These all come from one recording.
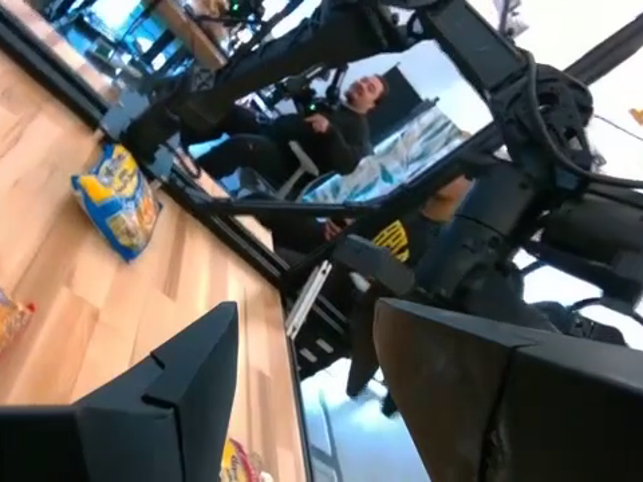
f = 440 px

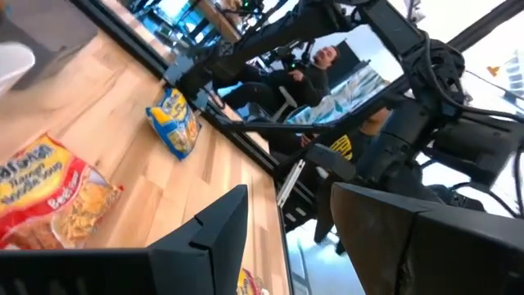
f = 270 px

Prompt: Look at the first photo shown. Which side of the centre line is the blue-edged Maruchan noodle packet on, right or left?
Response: Left

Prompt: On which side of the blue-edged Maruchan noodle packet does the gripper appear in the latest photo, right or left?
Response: Right

